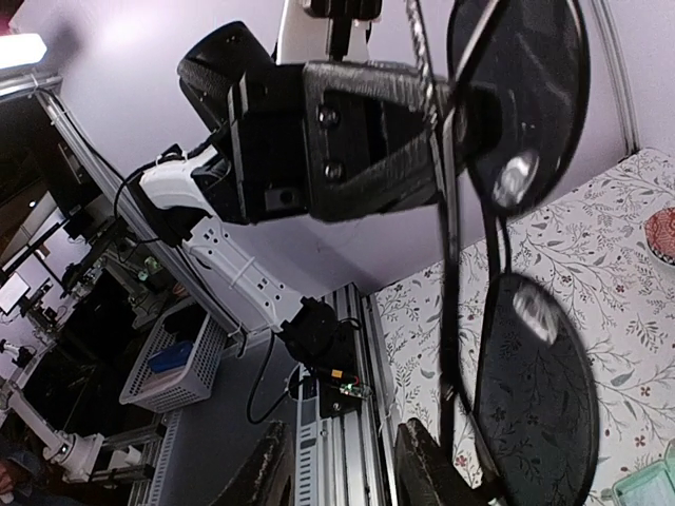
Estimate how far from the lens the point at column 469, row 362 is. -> About 474mm
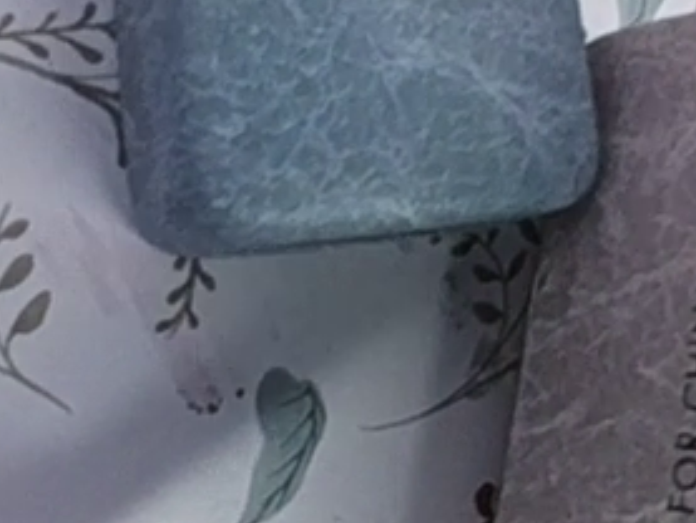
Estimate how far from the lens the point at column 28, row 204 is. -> About 117mm
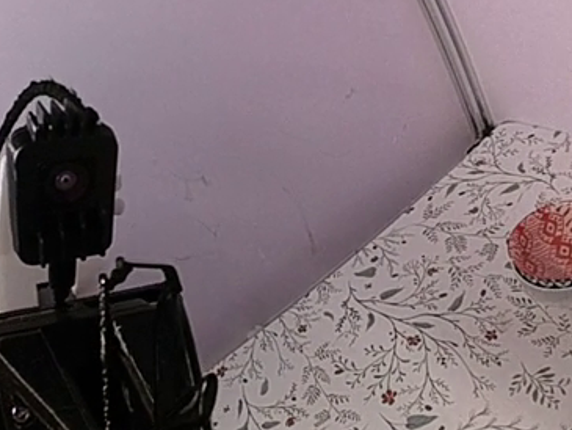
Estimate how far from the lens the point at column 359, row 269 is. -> About 733mm
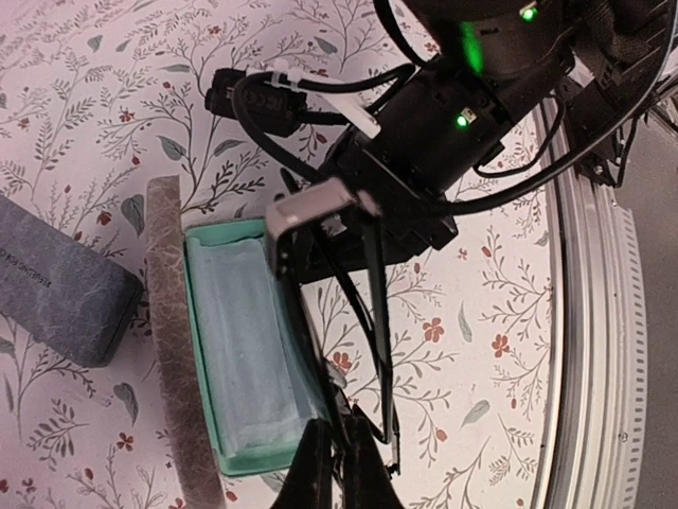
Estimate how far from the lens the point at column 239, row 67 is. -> About 302mm
